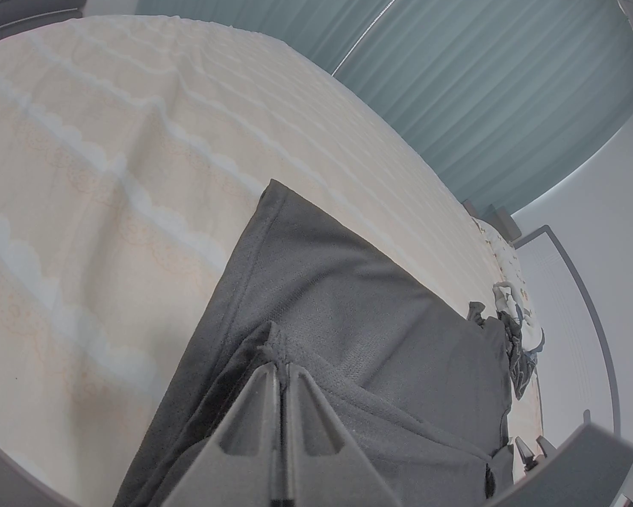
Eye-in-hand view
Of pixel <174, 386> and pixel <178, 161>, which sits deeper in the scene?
pixel <178, 161>

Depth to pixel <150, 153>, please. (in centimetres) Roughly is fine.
12

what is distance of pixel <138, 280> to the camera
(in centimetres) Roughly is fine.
9

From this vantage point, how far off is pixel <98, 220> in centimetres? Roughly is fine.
8

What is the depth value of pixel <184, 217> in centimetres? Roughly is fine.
12

